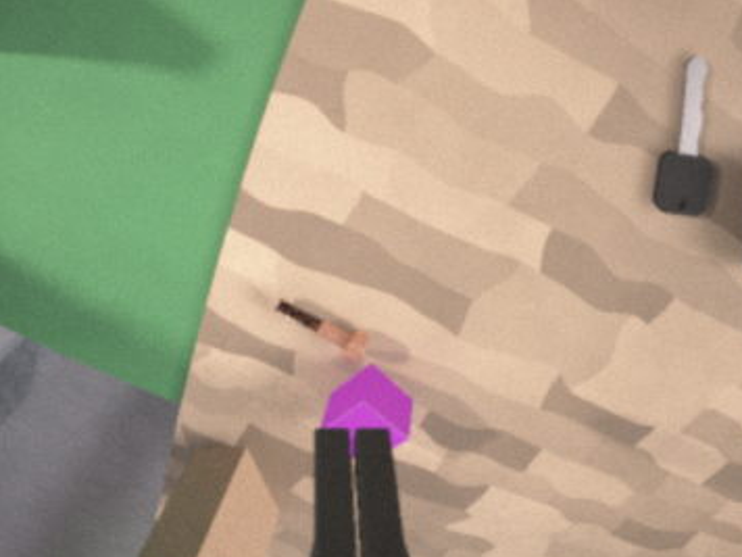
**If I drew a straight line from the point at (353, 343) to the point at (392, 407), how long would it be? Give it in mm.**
Roughly 28mm.

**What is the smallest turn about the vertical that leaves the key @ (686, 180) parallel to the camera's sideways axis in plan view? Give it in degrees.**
Roughly 89 degrees.

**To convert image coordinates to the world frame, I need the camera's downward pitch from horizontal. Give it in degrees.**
Roughly 63 degrees.

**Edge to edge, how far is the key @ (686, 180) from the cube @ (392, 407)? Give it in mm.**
Roughly 112mm.

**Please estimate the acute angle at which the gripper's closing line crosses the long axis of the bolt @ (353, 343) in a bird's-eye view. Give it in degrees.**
Roughly 26 degrees.

